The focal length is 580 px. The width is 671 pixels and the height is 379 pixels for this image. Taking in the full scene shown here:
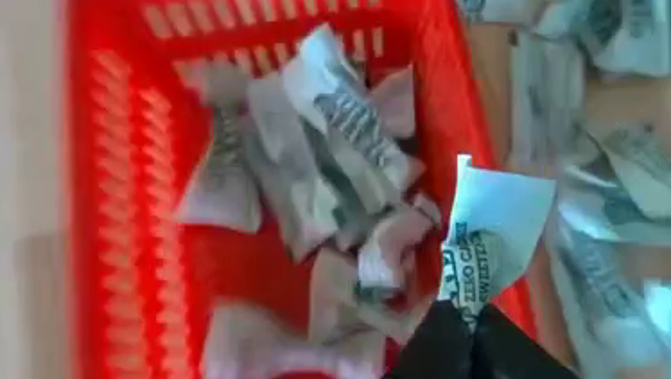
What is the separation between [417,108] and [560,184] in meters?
0.059

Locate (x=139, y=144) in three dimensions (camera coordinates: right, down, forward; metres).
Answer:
(-0.063, -0.014, 0.200)

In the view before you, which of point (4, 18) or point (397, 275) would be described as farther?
point (4, 18)

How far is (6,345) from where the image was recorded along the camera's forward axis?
0.685ft

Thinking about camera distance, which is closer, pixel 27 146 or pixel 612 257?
pixel 612 257

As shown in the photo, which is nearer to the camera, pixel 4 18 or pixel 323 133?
pixel 323 133

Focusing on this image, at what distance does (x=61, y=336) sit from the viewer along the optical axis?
0.208 meters

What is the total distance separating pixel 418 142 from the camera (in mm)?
215

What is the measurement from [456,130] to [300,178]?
0.201 ft

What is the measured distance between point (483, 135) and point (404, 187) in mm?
57

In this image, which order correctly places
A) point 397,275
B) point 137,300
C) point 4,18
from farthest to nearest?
point 4,18 → point 397,275 → point 137,300

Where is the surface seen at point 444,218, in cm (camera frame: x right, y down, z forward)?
(3.9, 1.0, 20.2)

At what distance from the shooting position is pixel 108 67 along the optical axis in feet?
0.638

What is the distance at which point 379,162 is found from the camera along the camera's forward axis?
20.8 centimetres

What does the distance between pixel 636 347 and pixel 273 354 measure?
12.1cm

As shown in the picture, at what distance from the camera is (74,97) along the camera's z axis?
0.579 ft

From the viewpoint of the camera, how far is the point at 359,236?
0.203 meters

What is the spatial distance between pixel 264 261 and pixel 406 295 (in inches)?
2.00

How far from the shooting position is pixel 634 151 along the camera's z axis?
0.198 metres

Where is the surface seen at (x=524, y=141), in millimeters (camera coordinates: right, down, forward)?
(71, -18, 211)

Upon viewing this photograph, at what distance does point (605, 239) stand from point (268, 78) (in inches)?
5.20

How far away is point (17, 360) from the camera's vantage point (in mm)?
207

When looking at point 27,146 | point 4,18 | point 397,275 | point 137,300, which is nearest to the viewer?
point 137,300
